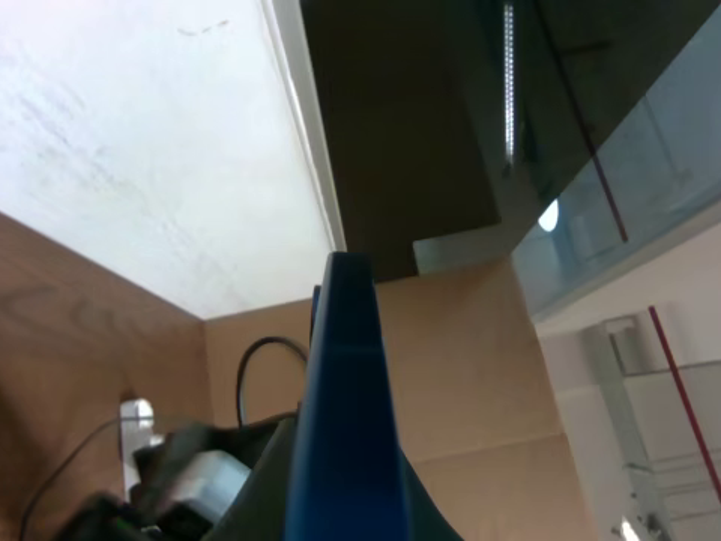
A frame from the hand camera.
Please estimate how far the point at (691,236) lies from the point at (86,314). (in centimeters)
166.1 cm.

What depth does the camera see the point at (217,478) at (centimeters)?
19.4 cm.

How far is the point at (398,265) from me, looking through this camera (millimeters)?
1185 mm.

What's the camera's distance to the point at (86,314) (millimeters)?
676 mm.

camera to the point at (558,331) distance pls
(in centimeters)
340.3 cm.

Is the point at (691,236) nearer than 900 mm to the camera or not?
No.

